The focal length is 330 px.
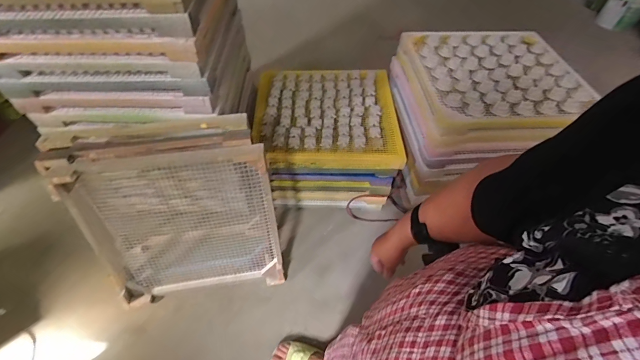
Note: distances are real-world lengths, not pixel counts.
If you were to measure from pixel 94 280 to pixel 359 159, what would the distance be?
3.813 feet

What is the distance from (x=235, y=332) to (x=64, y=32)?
1113 millimetres

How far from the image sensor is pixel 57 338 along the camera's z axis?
3.864ft

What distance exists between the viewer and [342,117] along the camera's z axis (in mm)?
1478

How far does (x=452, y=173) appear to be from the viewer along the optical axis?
1.30 meters

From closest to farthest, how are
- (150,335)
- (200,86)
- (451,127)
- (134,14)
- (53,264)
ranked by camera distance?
(134,14)
(200,86)
(451,127)
(150,335)
(53,264)

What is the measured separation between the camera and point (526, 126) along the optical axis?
1111 millimetres

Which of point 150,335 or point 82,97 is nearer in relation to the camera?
point 82,97

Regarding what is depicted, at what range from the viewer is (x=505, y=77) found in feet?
4.16

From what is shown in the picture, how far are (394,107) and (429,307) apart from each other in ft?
4.37

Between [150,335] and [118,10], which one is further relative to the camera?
[150,335]

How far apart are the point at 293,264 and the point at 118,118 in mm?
852

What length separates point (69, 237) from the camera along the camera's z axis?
1.43 metres

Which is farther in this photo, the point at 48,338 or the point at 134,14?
the point at 48,338

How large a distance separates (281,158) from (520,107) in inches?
34.60

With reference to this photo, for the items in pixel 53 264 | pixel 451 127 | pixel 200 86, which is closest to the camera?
pixel 200 86

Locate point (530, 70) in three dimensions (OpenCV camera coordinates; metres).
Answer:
(0.842, -0.438, 1.307)

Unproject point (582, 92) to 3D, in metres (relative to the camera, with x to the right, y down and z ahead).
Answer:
(0.951, -0.315, 1.183)

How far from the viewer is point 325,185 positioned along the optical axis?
4.817 feet

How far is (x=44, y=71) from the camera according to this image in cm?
96.8

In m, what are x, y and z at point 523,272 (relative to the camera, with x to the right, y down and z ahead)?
(0.118, 0.054, 0.190)

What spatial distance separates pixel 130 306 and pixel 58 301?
287 mm

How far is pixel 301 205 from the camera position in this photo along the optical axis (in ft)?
5.03
